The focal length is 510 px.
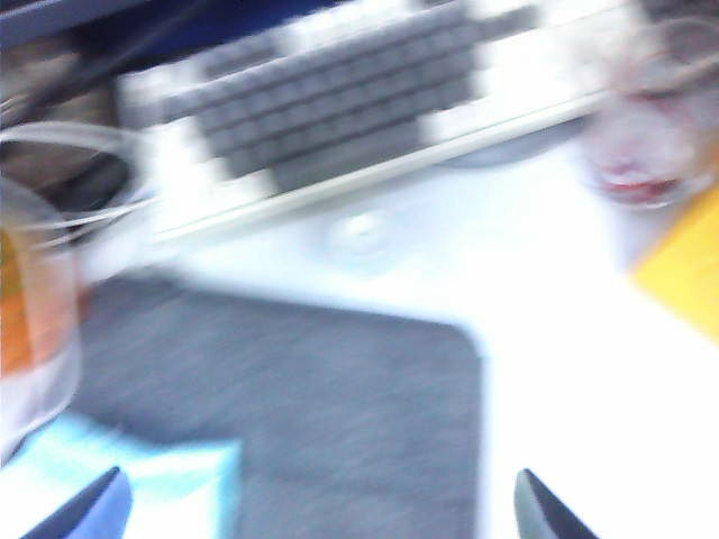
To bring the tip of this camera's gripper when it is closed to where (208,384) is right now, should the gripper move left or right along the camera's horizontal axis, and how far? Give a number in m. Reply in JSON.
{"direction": "left", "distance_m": 0.090}

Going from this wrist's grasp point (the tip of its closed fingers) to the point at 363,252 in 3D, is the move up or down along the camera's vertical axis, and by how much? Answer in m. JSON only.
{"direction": "up", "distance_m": 0.051}

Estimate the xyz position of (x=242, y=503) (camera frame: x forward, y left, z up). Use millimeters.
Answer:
(290, 72, -132)

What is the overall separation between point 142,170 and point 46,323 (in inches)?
4.81

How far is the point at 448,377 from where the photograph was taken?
0.979 feet

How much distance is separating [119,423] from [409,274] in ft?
0.68

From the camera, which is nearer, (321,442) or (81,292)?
(321,442)

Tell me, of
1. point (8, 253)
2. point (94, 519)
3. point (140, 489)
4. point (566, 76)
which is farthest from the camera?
point (566, 76)

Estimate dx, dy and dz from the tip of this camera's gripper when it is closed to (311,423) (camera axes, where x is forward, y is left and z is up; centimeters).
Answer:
(20.5, 2.4, -5.2)

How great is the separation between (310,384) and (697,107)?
0.994 ft

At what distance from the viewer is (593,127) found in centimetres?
34.2

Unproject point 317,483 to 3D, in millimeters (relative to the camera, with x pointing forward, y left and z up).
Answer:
(288, 29, -120)

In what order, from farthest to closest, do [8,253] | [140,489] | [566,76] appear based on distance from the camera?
[566,76]
[8,253]
[140,489]

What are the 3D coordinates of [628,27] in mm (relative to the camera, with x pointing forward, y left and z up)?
(350, -177, 166)

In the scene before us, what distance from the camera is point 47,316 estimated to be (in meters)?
0.33

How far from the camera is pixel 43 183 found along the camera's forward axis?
36.1 centimetres

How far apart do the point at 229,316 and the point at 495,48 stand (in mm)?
257

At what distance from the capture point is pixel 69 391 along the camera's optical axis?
0.33 m

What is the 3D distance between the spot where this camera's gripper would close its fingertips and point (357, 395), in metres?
0.21

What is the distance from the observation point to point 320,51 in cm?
36.8

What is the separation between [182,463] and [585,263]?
0.901 ft

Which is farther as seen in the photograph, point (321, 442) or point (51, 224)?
point (51, 224)

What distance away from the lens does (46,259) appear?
0.34 m

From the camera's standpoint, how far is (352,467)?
0.946ft

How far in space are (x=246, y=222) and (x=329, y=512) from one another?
0.687ft

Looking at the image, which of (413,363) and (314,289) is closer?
(413,363)

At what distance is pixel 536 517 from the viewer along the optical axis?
0.271 ft
